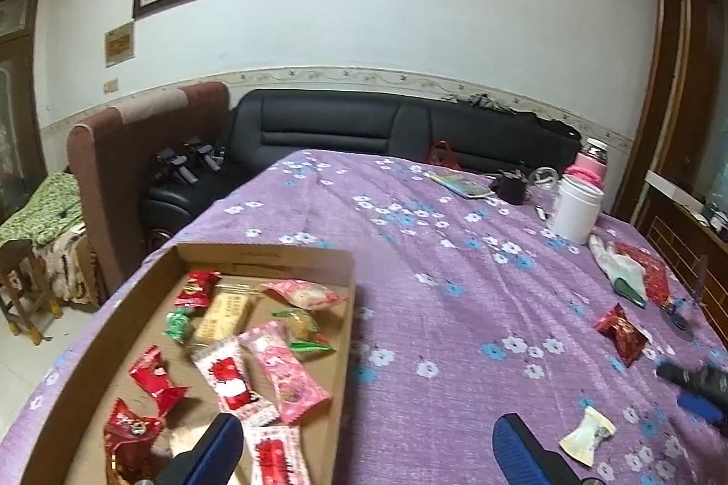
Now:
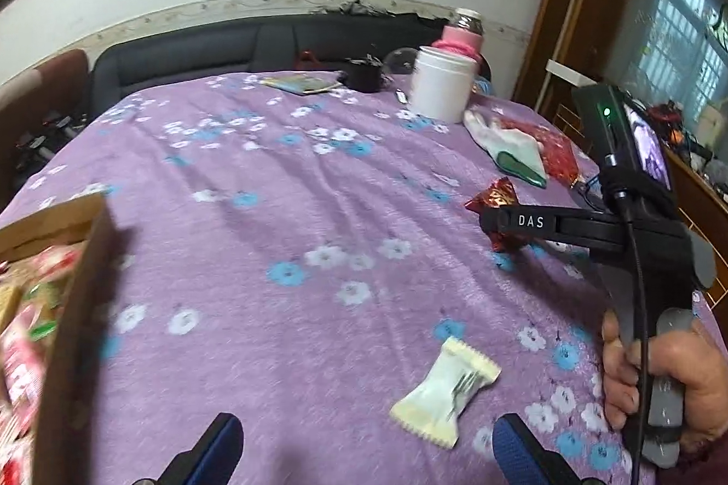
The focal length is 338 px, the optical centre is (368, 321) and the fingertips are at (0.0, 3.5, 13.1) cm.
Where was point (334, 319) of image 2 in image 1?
[524, 386]
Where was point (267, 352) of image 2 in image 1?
[486, 399]
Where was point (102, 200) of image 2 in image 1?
[352, 259]
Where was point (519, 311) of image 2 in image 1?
[624, 397]
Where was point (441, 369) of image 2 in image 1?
[586, 423]
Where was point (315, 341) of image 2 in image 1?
[514, 397]
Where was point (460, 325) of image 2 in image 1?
[592, 401]
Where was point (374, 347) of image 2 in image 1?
[547, 407]
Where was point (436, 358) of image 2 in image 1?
[582, 417]
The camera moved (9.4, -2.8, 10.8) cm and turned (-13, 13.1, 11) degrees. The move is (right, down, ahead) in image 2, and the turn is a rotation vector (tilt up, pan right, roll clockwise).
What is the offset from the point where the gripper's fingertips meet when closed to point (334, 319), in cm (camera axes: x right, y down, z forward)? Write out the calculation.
Same point in image 1: (524, 386)
Lens distortion: too large to triangulate
Estimated depth ≈ 19.4 cm
Right of the camera = (x − centre x) × depth / focal length = (334 − 368) × 19.4 / 338 = -2.0 cm
Down from the camera = (y − centre y) × depth / focal length = (319 − 321) × 19.4 / 338 = -0.1 cm
Offset = (right, down, depth) − fingertips = (-2.0, -0.1, 19.4) − (0.0, 3.5, 13.1) = (-2.0, -3.6, 6.3) cm
Between the fingers? no
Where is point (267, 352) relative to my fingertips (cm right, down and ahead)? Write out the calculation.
Same point in image 1: (486, 399)
Lens distortion: too large to triangulate
Estimated depth ≈ 17.5 cm
Right of the camera ≈ -5.4 cm
Down from the camera ≈ 1.6 cm
Offset = (right, down, depth) − fingertips = (-5.4, 1.6, 17.5) − (0.0, 3.5, 13.1) = (-5.4, -1.9, 4.4) cm
Between the fingers? no
